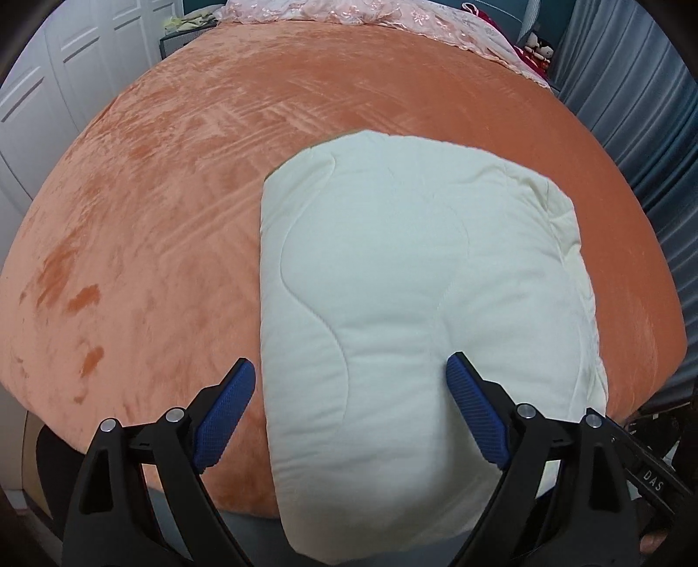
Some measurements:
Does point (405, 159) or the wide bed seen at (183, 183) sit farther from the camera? The wide bed seen at (183, 183) is deeper.
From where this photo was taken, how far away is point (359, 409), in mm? It's 110 millimetres away.
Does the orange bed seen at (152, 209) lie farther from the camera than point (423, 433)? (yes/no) yes
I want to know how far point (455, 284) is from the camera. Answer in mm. Maybe 138 millimetres.
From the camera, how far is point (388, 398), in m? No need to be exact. 0.11 metres or so.
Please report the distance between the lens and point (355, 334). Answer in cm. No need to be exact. About 13 centimetres from the camera.
